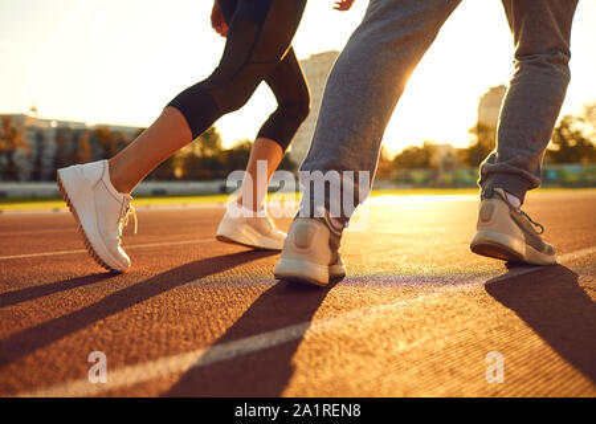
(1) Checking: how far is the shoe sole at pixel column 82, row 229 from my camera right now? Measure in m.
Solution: 1.73
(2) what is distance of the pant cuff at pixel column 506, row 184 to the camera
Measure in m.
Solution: 1.76
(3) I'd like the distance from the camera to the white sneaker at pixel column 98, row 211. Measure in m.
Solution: 1.74
